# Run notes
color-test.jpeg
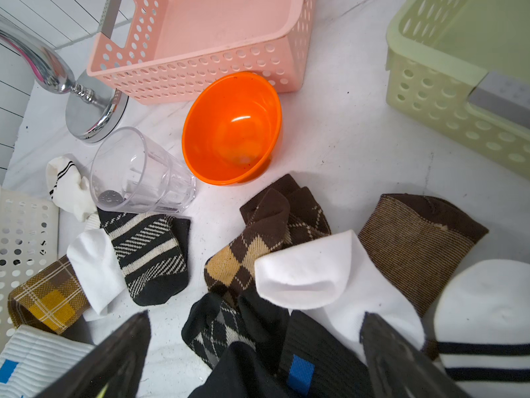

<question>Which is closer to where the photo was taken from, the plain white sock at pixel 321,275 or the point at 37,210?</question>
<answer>Weighing the plain white sock at pixel 321,275 against the point at 37,210 for camera distance, the nearer is the plain white sock at pixel 321,275.</answer>
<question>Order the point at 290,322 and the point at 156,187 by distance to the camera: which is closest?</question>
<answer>The point at 290,322 and the point at 156,187 differ in depth, and the closer of them is the point at 290,322.</answer>
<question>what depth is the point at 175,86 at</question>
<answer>The estimated depth of the point at 175,86 from the camera is 11.4 inches.</answer>
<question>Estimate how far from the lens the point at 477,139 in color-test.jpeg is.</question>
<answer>Seen from the camera, the point at 477,139 in color-test.jpeg lies at a depth of 7.0 inches.</answer>
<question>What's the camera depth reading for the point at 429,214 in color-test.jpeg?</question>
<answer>The range from the camera to the point at 429,214 in color-test.jpeg is 7.1 inches.</answer>
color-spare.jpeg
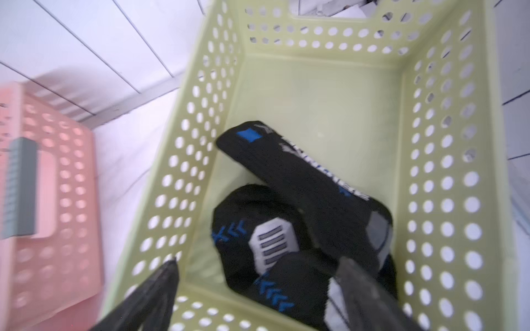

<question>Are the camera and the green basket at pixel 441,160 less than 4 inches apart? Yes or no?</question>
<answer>no</answer>
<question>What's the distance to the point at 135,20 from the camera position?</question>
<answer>The camera sees the point at 135,20 at a depth of 8.0 inches.</answer>
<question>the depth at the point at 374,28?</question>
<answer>The image puts the point at 374,28 at a depth of 7.0 inches.</answer>
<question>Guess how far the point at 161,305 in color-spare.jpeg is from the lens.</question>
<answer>The range from the camera to the point at 161,305 in color-spare.jpeg is 3.1 inches.</answer>
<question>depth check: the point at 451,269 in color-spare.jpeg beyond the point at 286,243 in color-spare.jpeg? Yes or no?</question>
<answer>no</answer>
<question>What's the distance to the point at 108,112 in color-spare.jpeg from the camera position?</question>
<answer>The z-distance from the camera to the point at 108,112 in color-spare.jpeg is 10.9 inches.</answer>
